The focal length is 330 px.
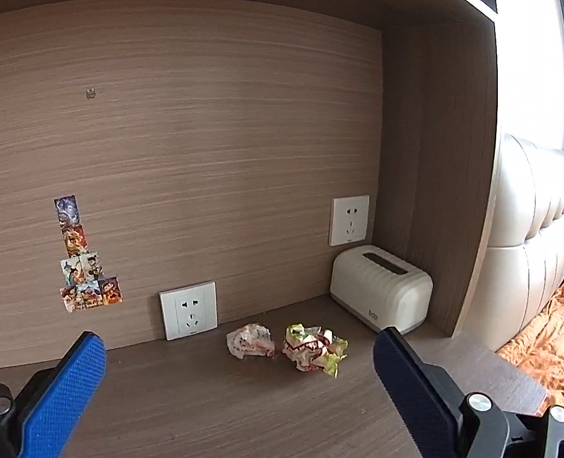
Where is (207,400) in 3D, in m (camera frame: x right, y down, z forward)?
(-0.089, 0.214, 0.369)

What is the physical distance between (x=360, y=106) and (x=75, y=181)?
1.497ft

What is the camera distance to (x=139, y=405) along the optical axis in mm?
344

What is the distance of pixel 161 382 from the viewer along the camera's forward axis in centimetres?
38.7

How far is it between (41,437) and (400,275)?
0.511m

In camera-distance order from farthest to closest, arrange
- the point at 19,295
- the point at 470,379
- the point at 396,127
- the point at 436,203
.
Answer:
the point at 396,127 → the point at 436,203 → the point at 470,379 → the point at 19,295

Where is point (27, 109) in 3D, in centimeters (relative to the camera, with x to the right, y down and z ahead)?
(-29.3, -14.7, 28.8)

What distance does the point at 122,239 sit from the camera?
0.401m

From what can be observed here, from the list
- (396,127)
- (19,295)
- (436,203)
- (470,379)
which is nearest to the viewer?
(19,295)

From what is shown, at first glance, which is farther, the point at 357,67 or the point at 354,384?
the point at 357,67

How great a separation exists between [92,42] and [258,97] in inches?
9.28

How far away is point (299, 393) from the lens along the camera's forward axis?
1.281 feet

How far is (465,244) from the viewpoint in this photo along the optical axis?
1.513 ft

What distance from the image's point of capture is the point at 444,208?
1.603ft

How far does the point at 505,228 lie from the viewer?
63.6 centimetres

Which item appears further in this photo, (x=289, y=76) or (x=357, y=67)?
(x=357, y=67)

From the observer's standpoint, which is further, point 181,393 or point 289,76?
point 289,76

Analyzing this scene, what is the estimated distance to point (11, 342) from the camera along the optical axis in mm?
345

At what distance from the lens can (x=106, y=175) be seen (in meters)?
0.367

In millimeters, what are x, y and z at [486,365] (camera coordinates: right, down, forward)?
(331, 207, 421)

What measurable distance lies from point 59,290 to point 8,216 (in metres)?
0.126

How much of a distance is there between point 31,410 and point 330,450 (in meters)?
0.341

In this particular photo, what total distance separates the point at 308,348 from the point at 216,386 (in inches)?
5.13
